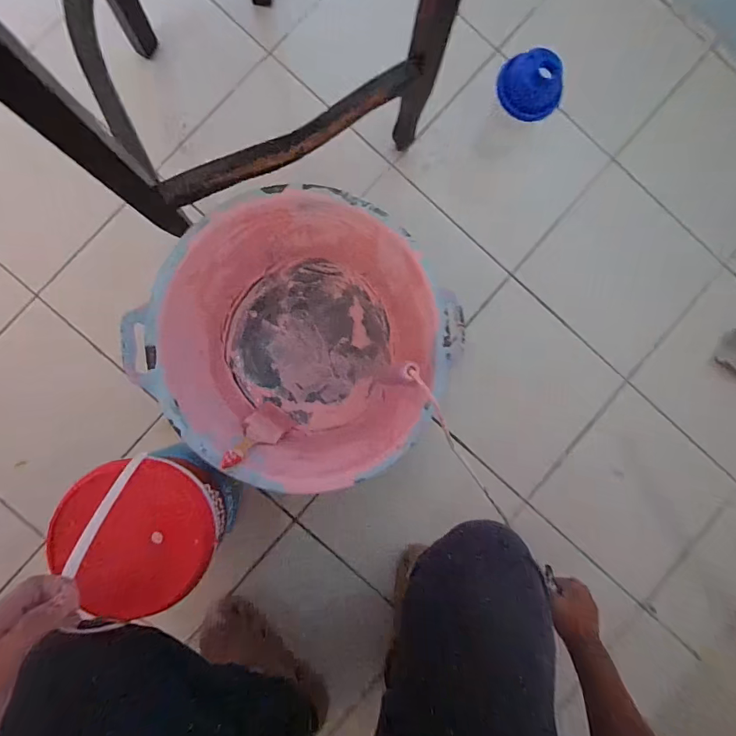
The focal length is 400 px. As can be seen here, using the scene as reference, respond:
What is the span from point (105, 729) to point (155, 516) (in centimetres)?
23.5

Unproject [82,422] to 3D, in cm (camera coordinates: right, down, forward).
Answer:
(-55.2, 10.5, 77.0)

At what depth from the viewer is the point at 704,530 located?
821mm

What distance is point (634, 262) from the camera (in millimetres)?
894

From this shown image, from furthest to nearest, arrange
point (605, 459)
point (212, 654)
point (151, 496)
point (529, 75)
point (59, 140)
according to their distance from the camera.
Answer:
point (605, 459)
point (212, 654)
point (529, 75)
point (151, 496)
point (59, 140)

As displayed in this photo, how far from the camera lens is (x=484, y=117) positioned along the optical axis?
2.352 feet

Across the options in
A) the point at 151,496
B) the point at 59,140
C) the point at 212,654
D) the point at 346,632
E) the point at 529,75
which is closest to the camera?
the point at 59,140

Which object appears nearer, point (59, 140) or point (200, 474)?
point (59, 140)

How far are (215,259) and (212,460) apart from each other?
28.9cm

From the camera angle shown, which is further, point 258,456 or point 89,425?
point 89,425

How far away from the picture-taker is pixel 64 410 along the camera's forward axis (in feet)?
2.475

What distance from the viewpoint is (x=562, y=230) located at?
105.9 centimetres

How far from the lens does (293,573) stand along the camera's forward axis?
2.501 feet

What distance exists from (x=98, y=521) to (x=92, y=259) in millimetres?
519

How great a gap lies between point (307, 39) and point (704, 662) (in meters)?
1.411

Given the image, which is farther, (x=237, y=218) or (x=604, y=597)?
(x=604, y=597)

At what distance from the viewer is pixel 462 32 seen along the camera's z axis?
2.457 feet

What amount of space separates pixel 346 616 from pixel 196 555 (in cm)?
39.9

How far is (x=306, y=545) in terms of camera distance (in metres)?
0.781

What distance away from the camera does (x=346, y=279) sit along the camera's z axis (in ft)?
2.349

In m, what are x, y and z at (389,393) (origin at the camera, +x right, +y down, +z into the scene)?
(0.038, 0.046, 0.708)

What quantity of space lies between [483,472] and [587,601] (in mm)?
242

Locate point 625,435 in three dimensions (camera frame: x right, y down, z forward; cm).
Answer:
(59.8, 15.7, 92.6)
